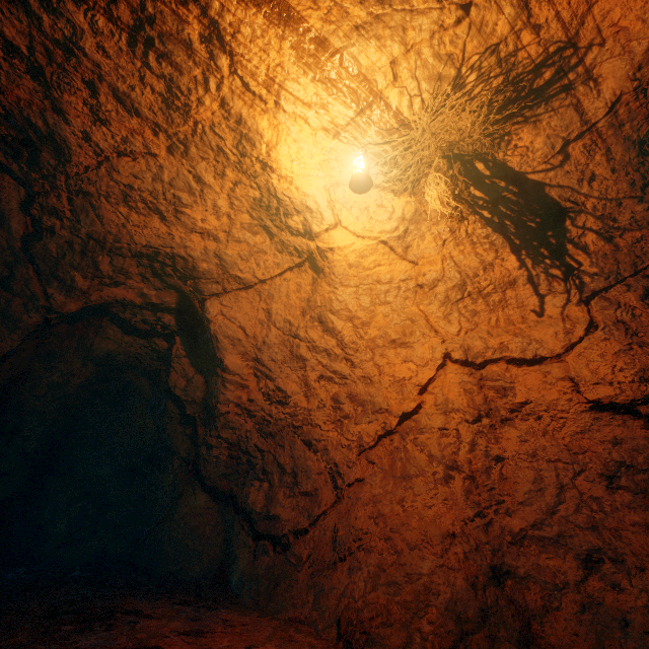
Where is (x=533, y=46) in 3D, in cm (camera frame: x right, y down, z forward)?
(209, -278, 324)

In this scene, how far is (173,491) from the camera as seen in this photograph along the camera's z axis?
4871 millimetres

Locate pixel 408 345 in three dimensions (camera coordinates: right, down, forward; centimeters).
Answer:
(109, 27, 425)

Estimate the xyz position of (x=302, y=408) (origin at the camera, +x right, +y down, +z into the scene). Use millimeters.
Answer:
(-314, 1203, 4668)

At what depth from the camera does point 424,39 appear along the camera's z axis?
3.28m

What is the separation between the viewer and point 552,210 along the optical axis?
13.0ft

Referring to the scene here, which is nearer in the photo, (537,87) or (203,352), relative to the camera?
(537,87)

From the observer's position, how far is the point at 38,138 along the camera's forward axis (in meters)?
3.66

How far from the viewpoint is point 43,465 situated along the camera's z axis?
15.6ft

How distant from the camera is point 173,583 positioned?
12.9 feet

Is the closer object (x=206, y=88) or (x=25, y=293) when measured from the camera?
(x=206, y=88)

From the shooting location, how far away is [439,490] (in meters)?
3.08

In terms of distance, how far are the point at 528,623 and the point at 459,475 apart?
43.3 inches

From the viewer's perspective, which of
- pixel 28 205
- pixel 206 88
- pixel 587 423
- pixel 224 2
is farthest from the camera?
pixel 28 205

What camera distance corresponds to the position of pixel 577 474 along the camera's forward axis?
2.99m

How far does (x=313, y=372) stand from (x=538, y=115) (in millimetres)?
4174

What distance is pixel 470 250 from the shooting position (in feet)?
14.2

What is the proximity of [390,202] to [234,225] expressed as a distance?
7.26ft

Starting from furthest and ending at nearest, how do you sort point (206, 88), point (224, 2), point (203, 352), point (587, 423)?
point (203, 352)
point (206, 88)
point (587, 423)
point (224, 2)

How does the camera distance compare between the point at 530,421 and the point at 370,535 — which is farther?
the point at 530,421

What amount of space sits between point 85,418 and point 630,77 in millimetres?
8226

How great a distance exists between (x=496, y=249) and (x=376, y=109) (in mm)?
2273

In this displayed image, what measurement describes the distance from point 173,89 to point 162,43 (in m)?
0.38
